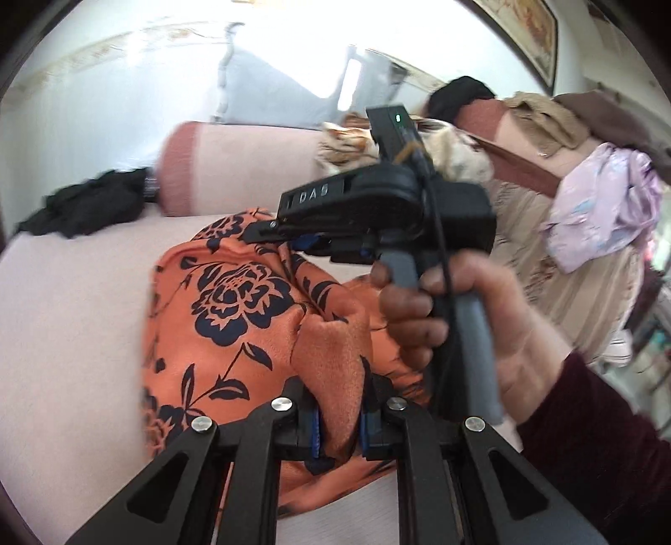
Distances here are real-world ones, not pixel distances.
spatial distance point (196, 154) to point (507, 98): 99.0 centimeters
spatial distance point (425, 251) to point (273, 154): 58.1 centimeters
spatial distance point (379, 394) to point (268, 149): 64.9 centimeters
more remote of point (379, 394) and point (196, 154): Point (196, 154)
depth at point (507, 98): 54.8 centimeters
